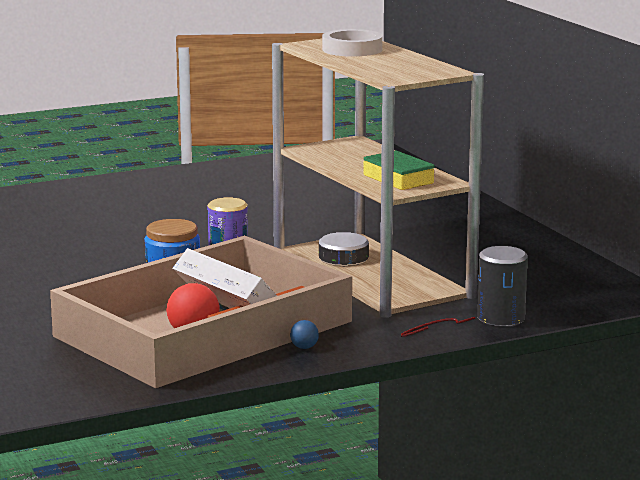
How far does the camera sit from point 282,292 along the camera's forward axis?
102.74 inches

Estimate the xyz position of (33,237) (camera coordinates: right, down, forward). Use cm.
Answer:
(-51.0, -0.4, 300.2)

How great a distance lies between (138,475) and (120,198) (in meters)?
0.93

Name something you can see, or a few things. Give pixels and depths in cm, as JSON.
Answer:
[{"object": "can", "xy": [502, 286], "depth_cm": 257.3}, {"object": "sponge", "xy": [403, 170], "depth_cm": 263.1}]

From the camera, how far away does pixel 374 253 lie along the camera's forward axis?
9.502ft

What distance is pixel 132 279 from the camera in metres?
2.63

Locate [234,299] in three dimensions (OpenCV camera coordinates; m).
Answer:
(-0.129, 0.090, 2.551)

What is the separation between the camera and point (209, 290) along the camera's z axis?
254.1cm

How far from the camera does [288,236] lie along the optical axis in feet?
9.87

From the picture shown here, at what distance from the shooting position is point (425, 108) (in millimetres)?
3430

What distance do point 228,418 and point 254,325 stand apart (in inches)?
68.69

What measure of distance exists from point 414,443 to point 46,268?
114.8cm

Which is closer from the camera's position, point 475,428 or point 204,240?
point 204,240

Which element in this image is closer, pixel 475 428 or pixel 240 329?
pixel 240 329

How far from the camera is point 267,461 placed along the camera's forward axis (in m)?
3.97

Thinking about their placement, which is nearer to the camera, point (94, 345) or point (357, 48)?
point (94, 345)

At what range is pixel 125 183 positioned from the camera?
130.34 inches

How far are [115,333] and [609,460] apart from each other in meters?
1.01
